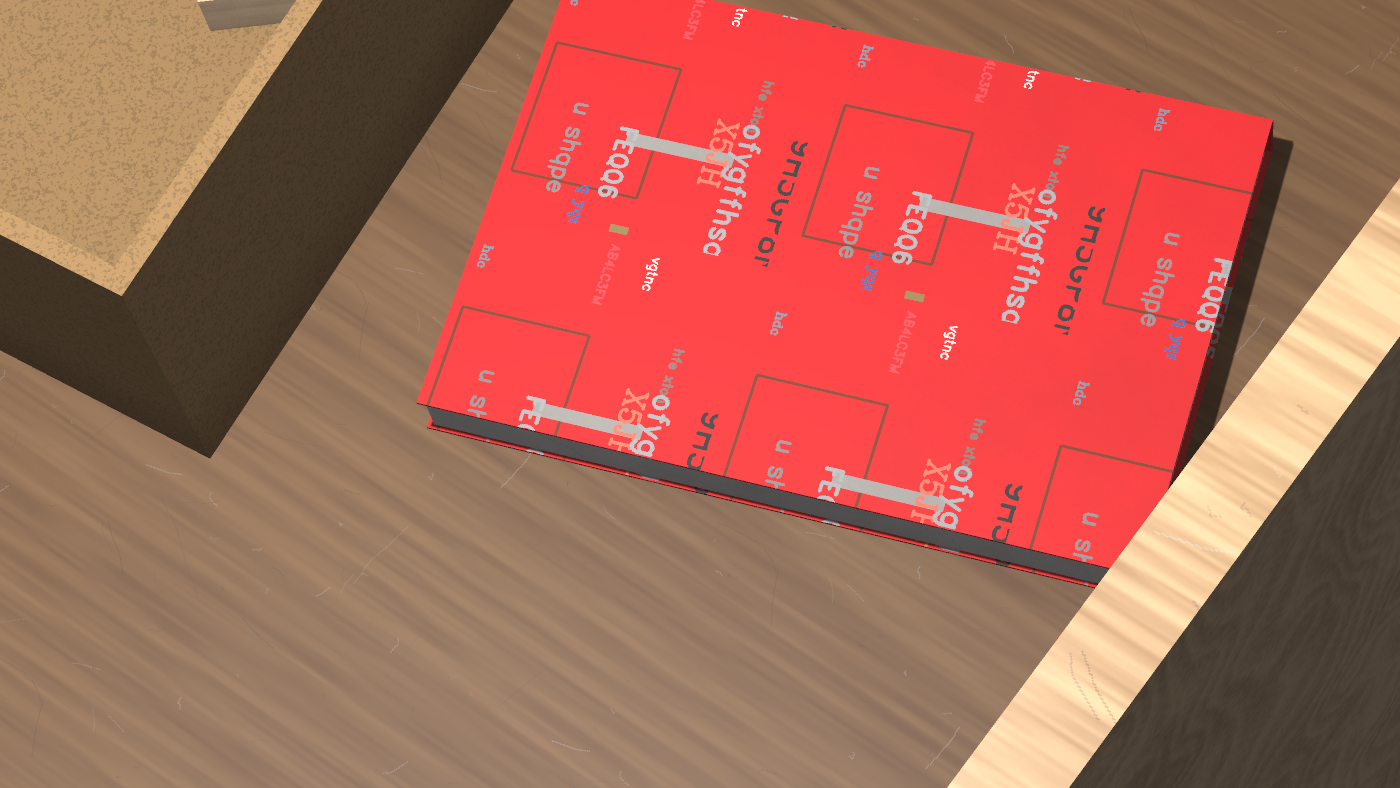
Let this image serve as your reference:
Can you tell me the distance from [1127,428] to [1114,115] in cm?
10.8

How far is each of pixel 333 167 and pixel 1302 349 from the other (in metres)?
0.536

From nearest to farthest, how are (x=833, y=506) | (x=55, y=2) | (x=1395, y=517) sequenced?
(x=1395, y=517), (x=833, y=506), (x=55, y=2)

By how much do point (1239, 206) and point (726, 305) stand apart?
0.536 feet

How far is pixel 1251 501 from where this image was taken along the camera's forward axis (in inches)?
35.03

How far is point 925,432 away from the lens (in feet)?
4.409

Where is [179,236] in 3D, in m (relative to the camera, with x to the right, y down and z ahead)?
(-0.155, -0.047, 1.299)

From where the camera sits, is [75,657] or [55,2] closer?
[75,657]

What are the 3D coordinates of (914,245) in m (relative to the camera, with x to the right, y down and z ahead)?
(0.067, -0.047, 1.371)

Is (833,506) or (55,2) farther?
(55,2)

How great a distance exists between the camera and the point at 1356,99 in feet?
4.582

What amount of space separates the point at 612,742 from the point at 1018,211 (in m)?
0.211

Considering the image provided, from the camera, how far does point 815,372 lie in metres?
1.357

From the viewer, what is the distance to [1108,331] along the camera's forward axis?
4.432ft

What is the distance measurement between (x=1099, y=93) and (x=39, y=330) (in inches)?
13.49

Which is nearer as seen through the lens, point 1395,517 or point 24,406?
point 1395,517

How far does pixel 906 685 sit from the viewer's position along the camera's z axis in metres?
1.332

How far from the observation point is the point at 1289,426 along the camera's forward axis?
89.6cm

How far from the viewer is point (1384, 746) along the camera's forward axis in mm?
1144

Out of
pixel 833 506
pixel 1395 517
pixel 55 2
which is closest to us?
pixel 1395 517

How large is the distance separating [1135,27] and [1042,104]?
52 millimetres

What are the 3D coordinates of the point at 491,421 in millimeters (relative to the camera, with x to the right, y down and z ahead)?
(-65, 9, 1363)

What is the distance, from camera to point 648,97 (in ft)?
4.606
